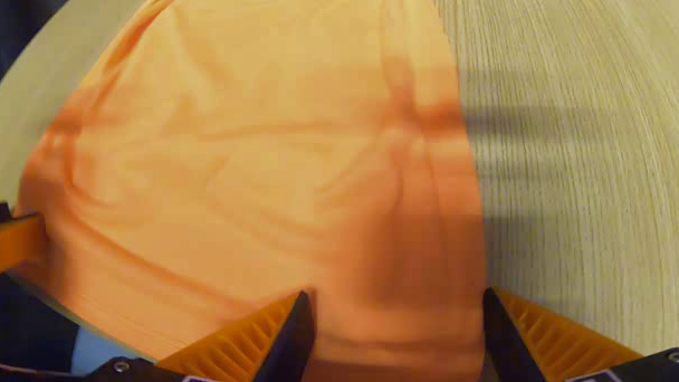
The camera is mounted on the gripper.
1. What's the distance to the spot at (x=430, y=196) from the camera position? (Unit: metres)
0.155 m or so.
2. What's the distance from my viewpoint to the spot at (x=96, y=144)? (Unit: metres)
Estimated at 0.213 m.
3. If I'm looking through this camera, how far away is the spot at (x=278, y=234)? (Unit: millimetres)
162 mm from the camera.
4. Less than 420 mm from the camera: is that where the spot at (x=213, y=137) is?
yes
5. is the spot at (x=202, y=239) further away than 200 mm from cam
no
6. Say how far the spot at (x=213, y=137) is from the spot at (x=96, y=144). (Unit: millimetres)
Best guess: 106 mm.
